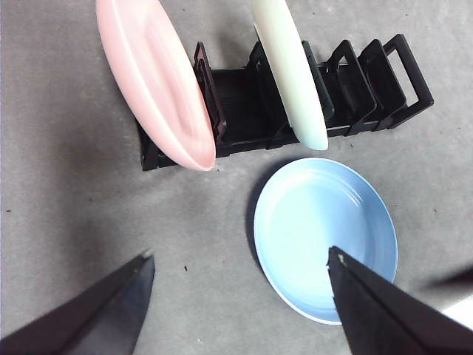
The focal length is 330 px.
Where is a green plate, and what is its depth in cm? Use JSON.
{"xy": [288, 66], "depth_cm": 29.1}
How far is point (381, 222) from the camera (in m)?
0.447
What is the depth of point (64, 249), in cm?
32.7
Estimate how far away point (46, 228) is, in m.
0.328
